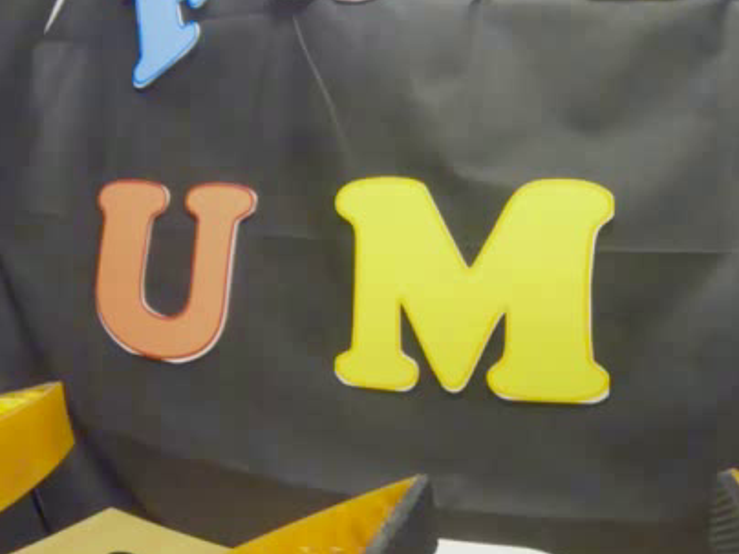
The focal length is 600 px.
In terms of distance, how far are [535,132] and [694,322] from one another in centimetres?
31.1

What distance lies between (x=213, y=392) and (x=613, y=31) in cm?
74.7

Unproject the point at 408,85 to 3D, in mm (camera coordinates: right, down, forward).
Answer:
(40, -276, 732)

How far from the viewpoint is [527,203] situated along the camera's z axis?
65.7cm

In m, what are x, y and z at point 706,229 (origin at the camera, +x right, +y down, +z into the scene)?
(0.364, -0.061, 0.578)

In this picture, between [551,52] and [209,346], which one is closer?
[551,52]

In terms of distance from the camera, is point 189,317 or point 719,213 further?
point 189,317

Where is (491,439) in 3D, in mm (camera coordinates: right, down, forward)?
(133, 213, 661)

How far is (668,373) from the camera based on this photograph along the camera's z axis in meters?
0.585

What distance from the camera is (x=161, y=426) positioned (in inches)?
33.11

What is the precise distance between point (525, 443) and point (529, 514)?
0.341 ft

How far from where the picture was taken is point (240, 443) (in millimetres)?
788

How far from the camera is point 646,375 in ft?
1.950

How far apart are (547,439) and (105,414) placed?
694mm

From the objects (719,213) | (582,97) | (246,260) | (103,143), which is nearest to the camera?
(719,213)

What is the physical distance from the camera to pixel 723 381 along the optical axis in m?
0.559

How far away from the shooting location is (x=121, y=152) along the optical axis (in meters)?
0.917

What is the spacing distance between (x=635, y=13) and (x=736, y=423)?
578 mm

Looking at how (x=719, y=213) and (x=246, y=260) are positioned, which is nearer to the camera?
(x=719, y=213)

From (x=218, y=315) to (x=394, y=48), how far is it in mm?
462

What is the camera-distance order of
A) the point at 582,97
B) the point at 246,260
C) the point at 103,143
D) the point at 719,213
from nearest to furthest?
the point at 719,213 → the point at 582,97 → the point at 246,260 → the point at 103,143

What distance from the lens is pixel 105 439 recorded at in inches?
35.10

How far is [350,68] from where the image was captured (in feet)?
2.511
